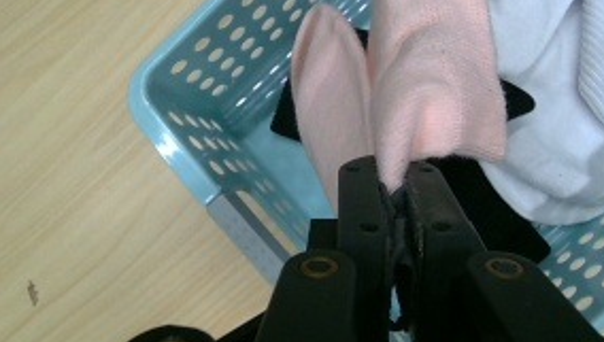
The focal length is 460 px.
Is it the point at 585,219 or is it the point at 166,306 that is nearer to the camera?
the point at 585,219

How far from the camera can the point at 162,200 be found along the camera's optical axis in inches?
11.66

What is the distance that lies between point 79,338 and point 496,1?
317 mm

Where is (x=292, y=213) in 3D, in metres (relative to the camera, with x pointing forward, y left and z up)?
(0.255, 0.005, -0.023)

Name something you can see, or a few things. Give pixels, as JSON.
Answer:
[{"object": "pink sock", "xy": [428, 54]}]

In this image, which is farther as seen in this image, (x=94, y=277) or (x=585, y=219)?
(x=94, y=277)

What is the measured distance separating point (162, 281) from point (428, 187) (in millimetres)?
238

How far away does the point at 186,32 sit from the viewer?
206 millimetres

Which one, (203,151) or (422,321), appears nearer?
(422,321)

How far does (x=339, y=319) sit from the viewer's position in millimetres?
60

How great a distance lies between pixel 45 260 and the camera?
0.31 metres

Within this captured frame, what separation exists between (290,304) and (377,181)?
0.04m

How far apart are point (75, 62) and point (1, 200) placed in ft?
0.33

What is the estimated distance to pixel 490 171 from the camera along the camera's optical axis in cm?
24.9

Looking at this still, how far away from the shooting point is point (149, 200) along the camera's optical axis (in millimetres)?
298

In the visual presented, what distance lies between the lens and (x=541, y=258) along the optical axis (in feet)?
0.79

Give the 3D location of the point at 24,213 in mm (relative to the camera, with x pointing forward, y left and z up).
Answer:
(313, 177, -27)

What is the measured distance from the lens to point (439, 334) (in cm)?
8.0
